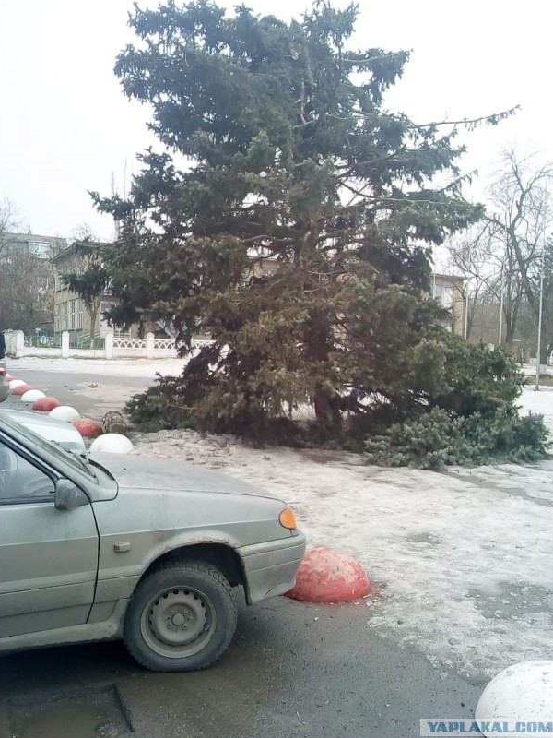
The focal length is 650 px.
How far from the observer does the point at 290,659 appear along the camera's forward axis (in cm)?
385

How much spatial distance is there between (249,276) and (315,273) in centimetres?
117

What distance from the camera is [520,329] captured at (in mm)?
55314

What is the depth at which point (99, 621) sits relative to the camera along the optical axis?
3351 mm

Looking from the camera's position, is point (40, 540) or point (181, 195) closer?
point (40, 540)

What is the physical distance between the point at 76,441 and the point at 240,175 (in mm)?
5527

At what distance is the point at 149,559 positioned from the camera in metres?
3.41

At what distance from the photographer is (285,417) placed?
11370mm

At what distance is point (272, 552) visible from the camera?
3.84 meters

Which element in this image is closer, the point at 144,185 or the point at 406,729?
the point at 406,729

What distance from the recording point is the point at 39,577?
317cm

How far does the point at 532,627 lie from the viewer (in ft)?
14.1

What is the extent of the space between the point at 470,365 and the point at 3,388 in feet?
30.1

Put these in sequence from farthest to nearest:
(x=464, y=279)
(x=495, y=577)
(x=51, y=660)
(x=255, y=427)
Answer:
(x=464, y=279) → (x=255, y=427) → (x=495, y=577) → (x=51, y=660)

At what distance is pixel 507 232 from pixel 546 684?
3969cm

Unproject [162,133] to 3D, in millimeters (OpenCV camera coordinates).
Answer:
(-2151, -4452, 12173)

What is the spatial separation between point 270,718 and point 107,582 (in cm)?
105

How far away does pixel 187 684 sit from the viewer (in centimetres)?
347

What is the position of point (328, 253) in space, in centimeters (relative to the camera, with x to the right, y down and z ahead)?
(97, -215, 1194)

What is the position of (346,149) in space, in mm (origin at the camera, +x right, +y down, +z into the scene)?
(1296, -4077, 11969)

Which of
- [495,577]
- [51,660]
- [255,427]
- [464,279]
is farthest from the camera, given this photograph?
[464,279]

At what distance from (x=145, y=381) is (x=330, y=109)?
15024 millimetres
